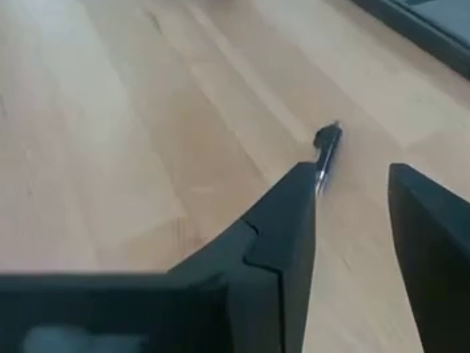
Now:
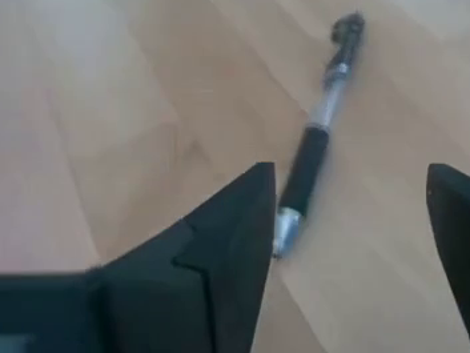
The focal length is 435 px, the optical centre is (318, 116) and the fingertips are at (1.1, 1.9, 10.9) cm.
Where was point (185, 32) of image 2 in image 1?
[193, 138]
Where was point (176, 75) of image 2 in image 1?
[184, 176]
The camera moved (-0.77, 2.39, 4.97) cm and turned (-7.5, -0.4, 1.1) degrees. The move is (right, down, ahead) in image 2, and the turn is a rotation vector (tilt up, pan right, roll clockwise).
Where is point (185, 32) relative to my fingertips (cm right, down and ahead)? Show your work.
Same point in image 1: (193, 138)
Lens distortion: small
Corrected for the turn = (193, 138) rotated by (7.5, 0.4, -1.1) degrees = (196, 83)
Disparity in y = 83 - 32 = 51 px
Pixels from centre = 83 - 116 = -33 px
Depth = (focal length * move down - pixels from centre * move ahead) / disparity = (435 * 2.39 - (-33) * 4.97) / 51 = (1039.65 - (-164.01)) / 51 = 1203.66 / 51 = 23.6 cm
Right of the camera = (x - centre x) * depth / focal length = (185 - 318) * 23.6 / 435 = -7.2 cm
Down from the camera = (y - centre y) * depth / focal length = (32 - 116) * 23.6 / 435 = -4.6 cm
From the fingertips = (right, down, depth) - fingertips = (-7.2, -4.6, 23.6) - (1.1, 1.9, 10.9) = (-8.3, -6.5, 12.7) cm
Is that point where the fingertips would close? no
